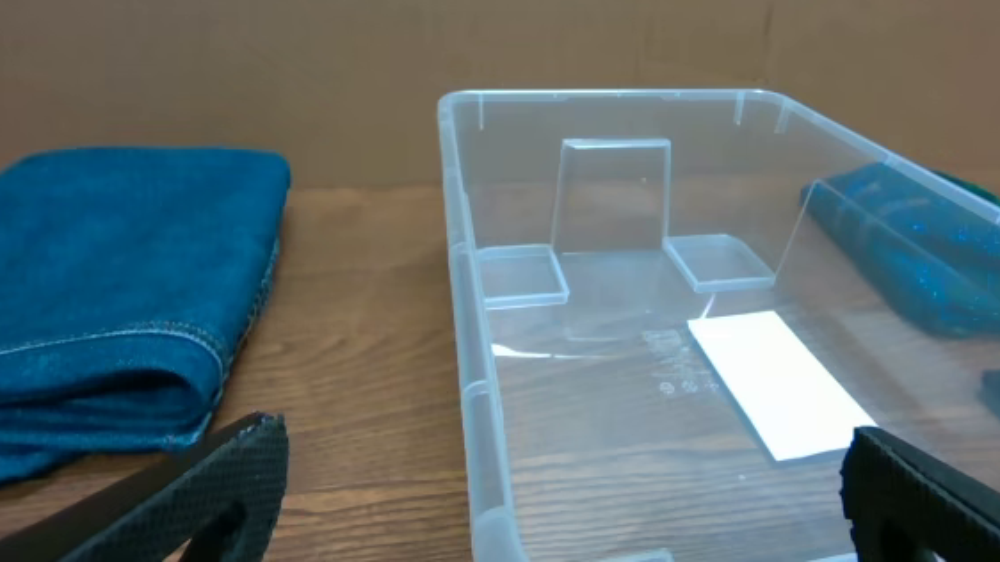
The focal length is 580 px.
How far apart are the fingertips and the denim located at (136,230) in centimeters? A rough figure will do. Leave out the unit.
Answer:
41
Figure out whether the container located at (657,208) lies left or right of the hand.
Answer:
right
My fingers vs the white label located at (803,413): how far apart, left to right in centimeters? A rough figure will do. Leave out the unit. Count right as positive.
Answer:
14
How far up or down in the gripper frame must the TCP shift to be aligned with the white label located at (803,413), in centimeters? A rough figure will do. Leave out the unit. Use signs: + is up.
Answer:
-17
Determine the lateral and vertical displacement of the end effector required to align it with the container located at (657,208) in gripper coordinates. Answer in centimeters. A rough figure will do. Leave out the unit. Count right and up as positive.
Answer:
[8, -12]
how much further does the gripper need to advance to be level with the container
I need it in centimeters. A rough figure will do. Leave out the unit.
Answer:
38
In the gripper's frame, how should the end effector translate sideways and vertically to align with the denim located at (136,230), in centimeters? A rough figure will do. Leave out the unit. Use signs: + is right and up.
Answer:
[-29, -9]
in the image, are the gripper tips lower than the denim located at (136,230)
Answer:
yes
